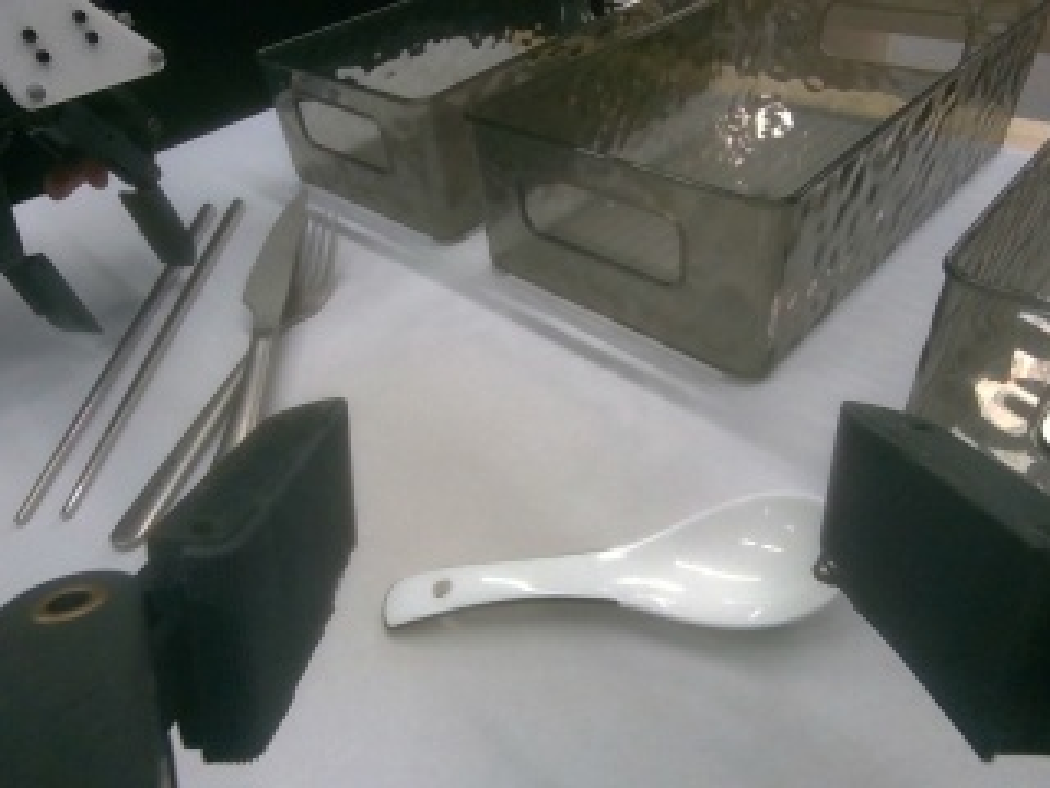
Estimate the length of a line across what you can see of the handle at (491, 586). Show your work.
Actual size ≈ 6.5 cm
Endpoints: (386, 601), (600, 572)
Size in pixels = √((600 - 386)² + (601 - 572)²) = 216 px
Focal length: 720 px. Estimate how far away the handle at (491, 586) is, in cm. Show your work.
Depth = focal length × actual size / size in pixels = 720 × 6.5 / 216 = 21.7 cm
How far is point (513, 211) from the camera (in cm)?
31.7
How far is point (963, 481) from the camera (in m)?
0.08
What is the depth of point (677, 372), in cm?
28.4
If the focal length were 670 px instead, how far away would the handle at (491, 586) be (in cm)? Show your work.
Depth = focal length × actual size / size in pixels = 670 × 6.5 / 216 = 20.2 cm
